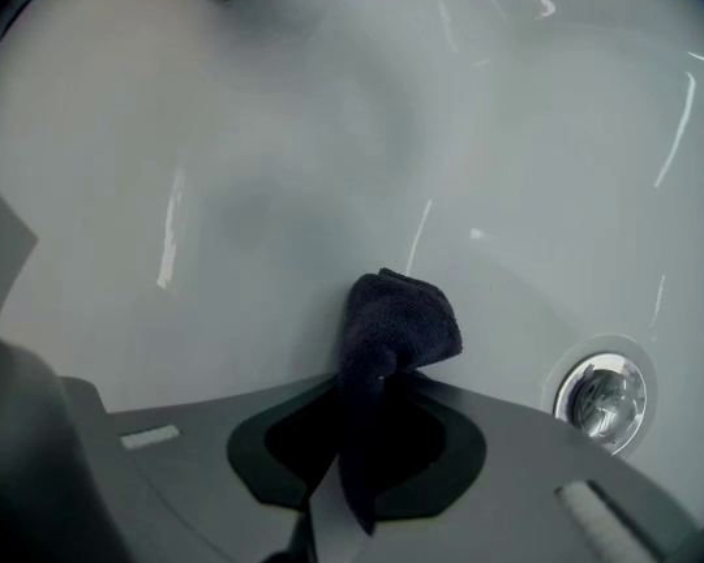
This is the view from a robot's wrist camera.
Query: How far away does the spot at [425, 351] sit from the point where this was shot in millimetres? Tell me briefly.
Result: 82 mm or so.
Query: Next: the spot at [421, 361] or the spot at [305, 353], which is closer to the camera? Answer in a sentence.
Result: The spot at [421, 361] is the nearer one.
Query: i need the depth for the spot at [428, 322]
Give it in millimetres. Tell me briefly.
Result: Maybe 85 mm.
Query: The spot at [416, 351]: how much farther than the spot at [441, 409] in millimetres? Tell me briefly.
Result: Just about 21 mm.
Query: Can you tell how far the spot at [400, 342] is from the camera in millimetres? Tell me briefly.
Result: 82 mm, roughly.
